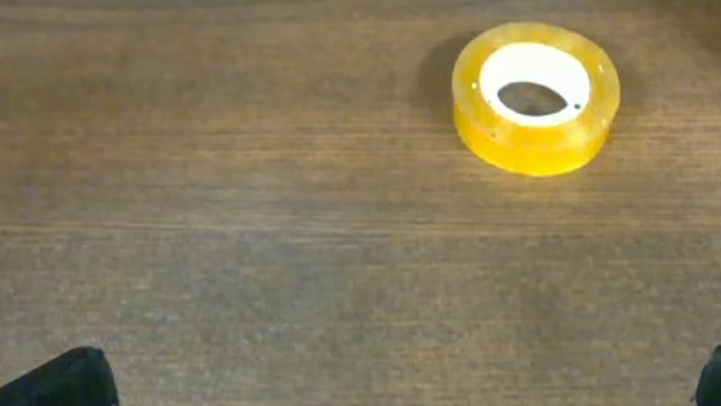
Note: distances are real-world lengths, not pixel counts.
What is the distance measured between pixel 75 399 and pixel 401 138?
0.150 m

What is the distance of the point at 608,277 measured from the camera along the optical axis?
0.184 m

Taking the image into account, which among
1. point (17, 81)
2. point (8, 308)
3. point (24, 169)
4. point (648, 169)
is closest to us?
point (648, 169)

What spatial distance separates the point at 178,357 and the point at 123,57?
0.441ft

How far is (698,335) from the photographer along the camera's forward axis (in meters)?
0.172

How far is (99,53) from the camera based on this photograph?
0.264m

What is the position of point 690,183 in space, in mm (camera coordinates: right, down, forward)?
(112, -6, 191)

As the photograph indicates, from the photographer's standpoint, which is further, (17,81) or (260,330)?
(17,81)

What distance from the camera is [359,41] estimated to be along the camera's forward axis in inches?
9.50

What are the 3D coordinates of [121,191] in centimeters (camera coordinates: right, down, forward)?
(-8.9, -0.5, 23.1)

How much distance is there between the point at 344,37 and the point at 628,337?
15.6cm

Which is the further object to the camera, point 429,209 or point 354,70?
point 354,70

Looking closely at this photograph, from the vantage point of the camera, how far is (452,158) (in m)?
0.211

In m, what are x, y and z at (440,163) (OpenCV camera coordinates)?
(0.029, -0.014, 0.212)

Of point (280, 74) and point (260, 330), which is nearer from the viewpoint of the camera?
point (260, 330)

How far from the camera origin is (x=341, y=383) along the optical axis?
187 mm

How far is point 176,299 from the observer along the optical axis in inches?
8.22

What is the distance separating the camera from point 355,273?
200 mm

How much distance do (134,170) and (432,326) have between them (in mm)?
128

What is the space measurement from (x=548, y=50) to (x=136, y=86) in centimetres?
16.6

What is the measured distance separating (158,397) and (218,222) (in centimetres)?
6.0

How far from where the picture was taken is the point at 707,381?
0.091 metres

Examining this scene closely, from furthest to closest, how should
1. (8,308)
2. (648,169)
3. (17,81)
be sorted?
(17,81)
(8,308)
(648,169)
